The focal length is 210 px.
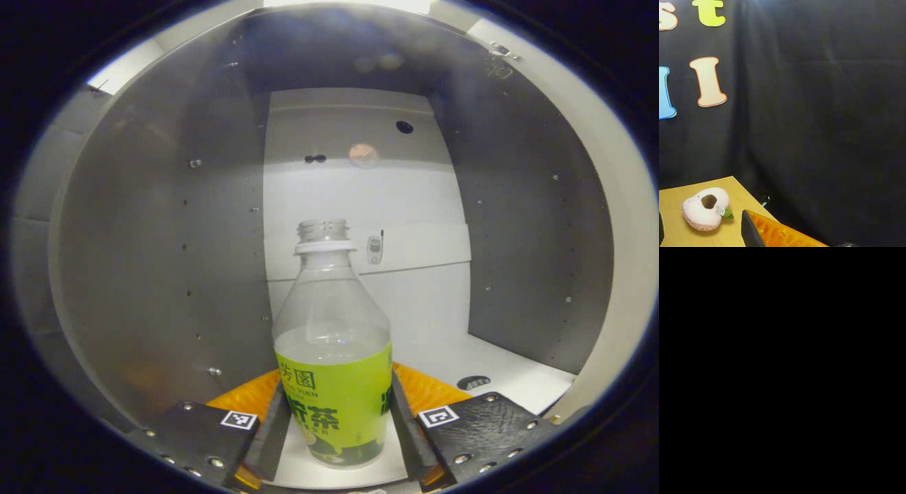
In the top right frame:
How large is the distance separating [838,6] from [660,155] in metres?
1.24

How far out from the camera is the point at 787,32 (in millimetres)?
998

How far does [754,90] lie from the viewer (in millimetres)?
1143

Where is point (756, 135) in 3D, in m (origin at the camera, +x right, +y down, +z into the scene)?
(-0.153, 0.079, 1.167)

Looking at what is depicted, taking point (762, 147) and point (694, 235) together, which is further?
point (762, 147)

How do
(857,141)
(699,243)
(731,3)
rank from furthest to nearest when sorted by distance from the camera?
(731,3), (857,141), (699,243)

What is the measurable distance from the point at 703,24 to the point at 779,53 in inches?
19.64

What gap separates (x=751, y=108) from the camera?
116.3 cm

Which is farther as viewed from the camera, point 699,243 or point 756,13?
point 756,13

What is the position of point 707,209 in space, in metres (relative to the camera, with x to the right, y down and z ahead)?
(-0.230, 0.335, 0.588)

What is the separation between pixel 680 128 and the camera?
3.004 feet

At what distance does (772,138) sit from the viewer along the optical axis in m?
1.11

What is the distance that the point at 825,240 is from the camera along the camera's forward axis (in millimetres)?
951

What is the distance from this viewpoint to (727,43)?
109.9cm

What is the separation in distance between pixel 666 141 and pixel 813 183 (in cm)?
79.8

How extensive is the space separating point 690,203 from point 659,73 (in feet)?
2.40

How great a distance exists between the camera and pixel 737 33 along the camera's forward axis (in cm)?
114.7

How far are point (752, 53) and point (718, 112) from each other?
458 mm

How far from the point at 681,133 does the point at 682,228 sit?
1.828 feet

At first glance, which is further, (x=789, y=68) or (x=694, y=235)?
(x=789, y=68)

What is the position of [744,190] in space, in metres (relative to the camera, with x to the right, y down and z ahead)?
(-0.157, 0.349, 0.865)

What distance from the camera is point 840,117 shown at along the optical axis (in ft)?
2.97

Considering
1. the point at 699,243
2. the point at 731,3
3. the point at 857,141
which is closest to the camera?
the point at 699,243
